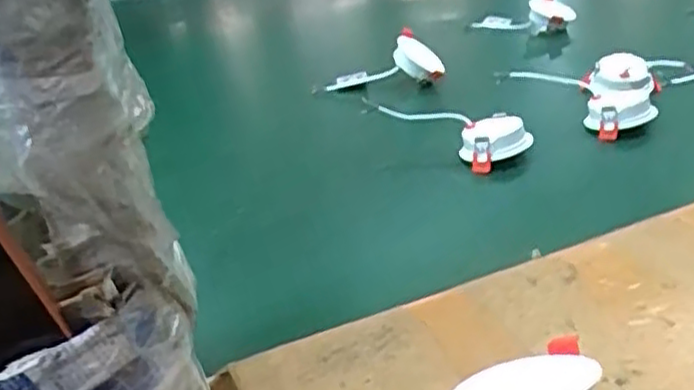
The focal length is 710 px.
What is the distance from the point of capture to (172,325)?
351 millimetres

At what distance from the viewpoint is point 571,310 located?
0.445 meters

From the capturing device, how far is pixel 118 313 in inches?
12.68

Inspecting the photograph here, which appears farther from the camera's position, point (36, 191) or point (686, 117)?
point (686, 117)

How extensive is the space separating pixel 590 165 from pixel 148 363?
0.524m

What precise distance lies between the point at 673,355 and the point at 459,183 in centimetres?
32.5

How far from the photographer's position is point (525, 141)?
704 millimetres

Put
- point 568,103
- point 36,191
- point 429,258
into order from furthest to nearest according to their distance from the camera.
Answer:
point 568,103
point 429,258
point 36,191

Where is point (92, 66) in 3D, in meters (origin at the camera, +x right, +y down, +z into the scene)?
(-0.103, -0.052, 0.286)

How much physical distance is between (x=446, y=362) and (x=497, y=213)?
0.318 metres

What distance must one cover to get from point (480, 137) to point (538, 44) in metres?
0.484

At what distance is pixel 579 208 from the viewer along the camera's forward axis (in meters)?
0.732

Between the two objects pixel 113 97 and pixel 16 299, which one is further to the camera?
pixel 16 299

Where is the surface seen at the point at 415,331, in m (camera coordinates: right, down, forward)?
(0.042, 0.084, 0.435)

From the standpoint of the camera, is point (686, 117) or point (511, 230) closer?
point (511, 230)

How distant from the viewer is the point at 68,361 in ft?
1.033

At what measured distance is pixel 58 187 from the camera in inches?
11.64

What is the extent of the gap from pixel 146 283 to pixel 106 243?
0.031 m

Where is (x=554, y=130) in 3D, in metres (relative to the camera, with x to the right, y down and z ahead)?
(0.215, -0.067, 0.733)

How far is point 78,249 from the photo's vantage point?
320 millimetres

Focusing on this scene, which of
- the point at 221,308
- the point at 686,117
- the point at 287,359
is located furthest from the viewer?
the point at 686,117

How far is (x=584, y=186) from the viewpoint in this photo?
72.1cm
